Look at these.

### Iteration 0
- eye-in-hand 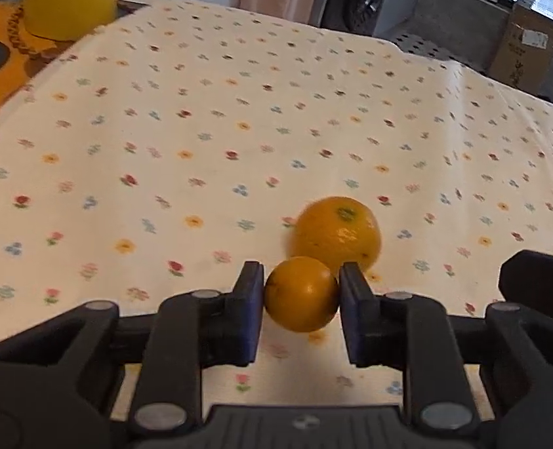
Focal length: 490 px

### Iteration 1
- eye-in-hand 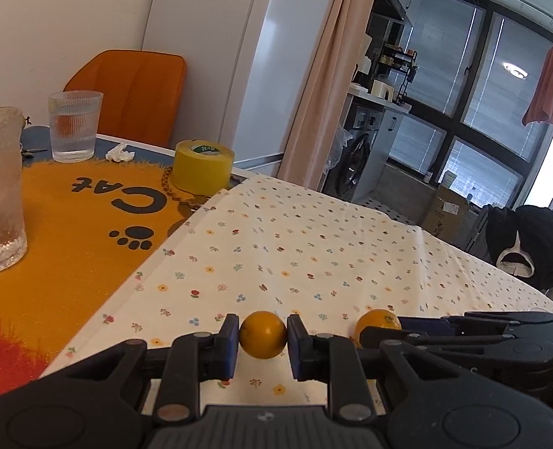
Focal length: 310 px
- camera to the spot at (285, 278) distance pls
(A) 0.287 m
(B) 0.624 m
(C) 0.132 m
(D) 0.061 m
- A
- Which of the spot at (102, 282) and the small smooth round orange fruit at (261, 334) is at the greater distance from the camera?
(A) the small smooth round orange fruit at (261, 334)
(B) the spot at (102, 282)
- B
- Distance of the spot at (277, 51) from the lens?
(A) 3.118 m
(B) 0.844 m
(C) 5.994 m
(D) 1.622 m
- B
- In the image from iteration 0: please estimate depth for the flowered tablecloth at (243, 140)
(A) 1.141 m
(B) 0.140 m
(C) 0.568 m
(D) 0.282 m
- D
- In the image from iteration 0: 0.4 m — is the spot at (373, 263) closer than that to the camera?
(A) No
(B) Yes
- B
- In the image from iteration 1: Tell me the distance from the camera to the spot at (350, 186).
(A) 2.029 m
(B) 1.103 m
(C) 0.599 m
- A
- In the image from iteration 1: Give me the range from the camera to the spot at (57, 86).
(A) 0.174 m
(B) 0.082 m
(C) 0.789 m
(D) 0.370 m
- C
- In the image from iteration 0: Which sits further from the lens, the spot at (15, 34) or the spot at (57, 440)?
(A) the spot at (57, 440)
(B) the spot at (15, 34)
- B
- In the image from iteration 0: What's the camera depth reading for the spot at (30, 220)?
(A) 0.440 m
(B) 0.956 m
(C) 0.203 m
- C
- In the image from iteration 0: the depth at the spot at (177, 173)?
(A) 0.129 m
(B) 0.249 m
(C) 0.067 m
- B
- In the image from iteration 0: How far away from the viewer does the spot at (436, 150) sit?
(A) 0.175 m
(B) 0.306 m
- B
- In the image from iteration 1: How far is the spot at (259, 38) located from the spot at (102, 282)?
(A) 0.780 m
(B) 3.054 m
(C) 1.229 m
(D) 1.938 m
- A
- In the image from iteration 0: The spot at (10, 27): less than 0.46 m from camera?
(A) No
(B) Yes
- B
